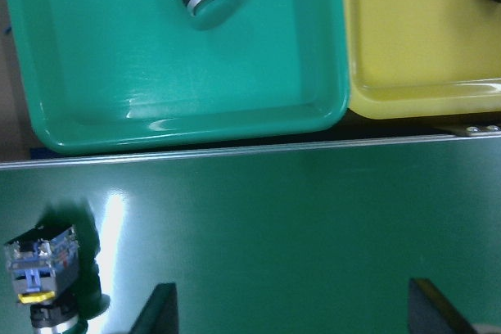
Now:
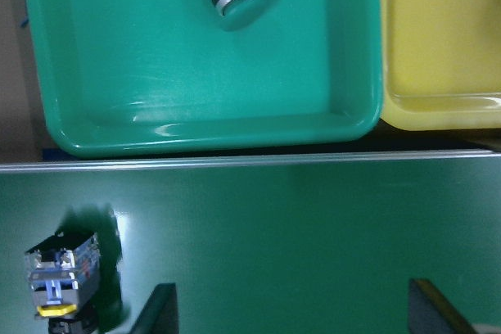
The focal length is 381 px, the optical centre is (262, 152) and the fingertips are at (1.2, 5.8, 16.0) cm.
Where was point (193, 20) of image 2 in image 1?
[168, 21]
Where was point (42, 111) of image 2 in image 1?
[28, 113]
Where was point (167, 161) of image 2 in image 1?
[146, 155]
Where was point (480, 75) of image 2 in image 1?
[446, 65]
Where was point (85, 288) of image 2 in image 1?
[63, 276]
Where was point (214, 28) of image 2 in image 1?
[188, 28]
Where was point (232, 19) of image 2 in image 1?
[202, 18]
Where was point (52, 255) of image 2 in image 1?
[31, 246]
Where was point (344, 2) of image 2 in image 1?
[310, 0]
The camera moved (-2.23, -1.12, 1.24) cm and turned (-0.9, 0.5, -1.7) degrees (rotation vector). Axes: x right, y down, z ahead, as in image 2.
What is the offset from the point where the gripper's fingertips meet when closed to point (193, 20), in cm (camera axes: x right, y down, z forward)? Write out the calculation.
Same point in image 1: (168, 21)
Lens distortion: small
Without the rotation = (168, 21) rotated by (0.9, -0.5, 1.7) degrees = (168, 11)
Parallax in x = 168 - 193 = -25 px
Pixels from centre = 168 - 262 = -94 px
Depth = (focal length * move right - pixels from centre * move ahead) / parallax = (381 * (-2.23) - (-94) * 1.24) / (-25) = (-849.63 - (-116.56)) / (-25) = -733.07 / (-25) = 29.3 cm
Right of the camera = (x - centre x) * depth / focal length = (193 - 262) * 29.3 / 381 = -5.3 cm
Down from the camera = (y - centre y) * depth / focal length = (20 - 152) * 29.3 / 381 = -10.2 cm
Offset = (right, down, depth) - fingertips = (-5.3, -10.2, 29.3) - (1.2, 5.8, 16.0) = (-6.5, -16.0, 13.3) cm
If I closed now, would that point be between the fingertips? no
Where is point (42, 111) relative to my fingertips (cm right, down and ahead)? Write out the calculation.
Same point in image 1: (28, 113)
Lens distortion: small
Without the rotation = (28, 113) rotated by (0.9, -0.5, 1.7) degrees = (24, 100)
Parallax in x = 24 - 42 = -18 px
Pixels from centre = 24 - 262 = -238 px
Depth = (focal length * move right - pixels from centre * move ahead) / parallax = (381 * (-2.23) - (-238) * 1.24) / (-18) = (-849.63 - (-295.12)) / (-18) = -554.51 / (-18) = 30.8 cm
Right of the camera = (x - centre x) * depth / focal length = (42 - 262) * 30.8 / 381 = -17.8 cm
Down from the camera = (y - centre y) * depth / focal length = (111 - 152) * 30.8 / 381 = -3.3 cm
Offset = (right, down, depth) - fingertips = (-17.8, -3.3, 30.8) - (1.2, 5.8, 16.0) = (-19.0, -9.1, 14.8) cm
If I closed now, would that point be between the fingertips? no
